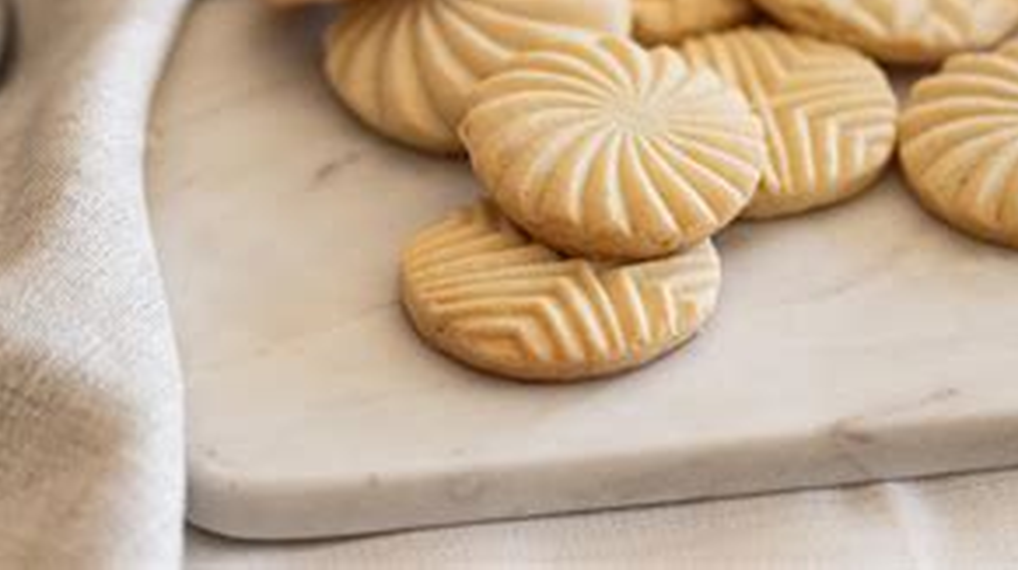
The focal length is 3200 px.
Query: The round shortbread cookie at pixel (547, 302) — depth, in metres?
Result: 0.597 m
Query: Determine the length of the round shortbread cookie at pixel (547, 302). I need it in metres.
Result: 0.058 m
